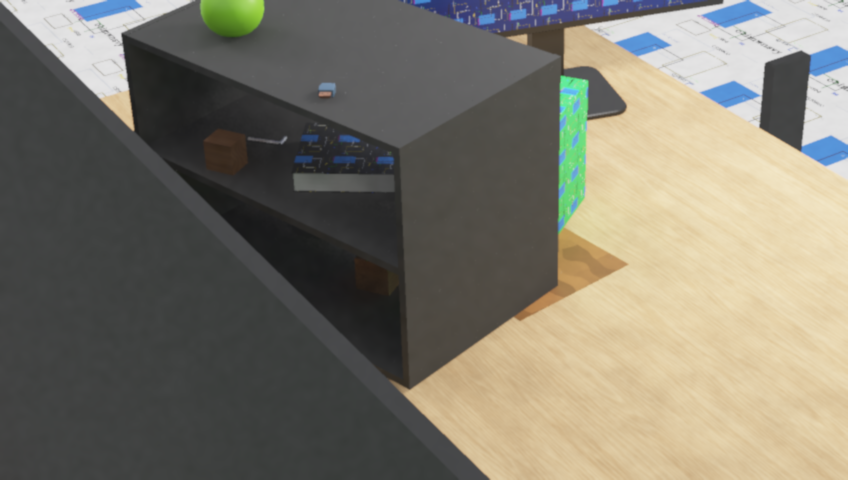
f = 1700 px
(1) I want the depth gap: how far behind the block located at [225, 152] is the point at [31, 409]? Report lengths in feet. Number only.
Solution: 1.2
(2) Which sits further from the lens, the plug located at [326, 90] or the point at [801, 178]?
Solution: point at [801, 178]
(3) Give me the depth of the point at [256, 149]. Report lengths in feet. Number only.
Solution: 7.5
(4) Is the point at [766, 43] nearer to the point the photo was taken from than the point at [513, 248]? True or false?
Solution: False
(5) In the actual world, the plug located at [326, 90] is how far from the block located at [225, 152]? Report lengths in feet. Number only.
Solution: 0.8
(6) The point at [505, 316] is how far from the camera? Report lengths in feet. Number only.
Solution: 7.3
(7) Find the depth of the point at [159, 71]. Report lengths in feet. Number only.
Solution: 7.5
